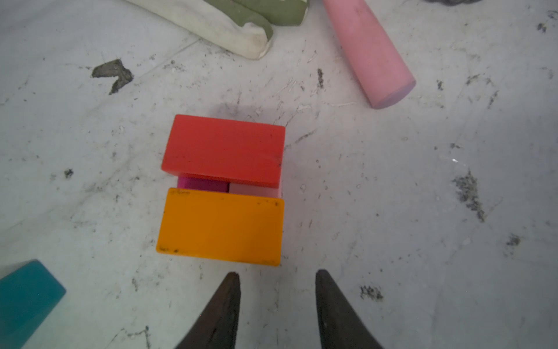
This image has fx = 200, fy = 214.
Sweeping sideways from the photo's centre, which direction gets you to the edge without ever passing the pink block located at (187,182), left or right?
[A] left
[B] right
[B]
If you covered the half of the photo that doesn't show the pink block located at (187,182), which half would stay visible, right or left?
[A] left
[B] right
[A]
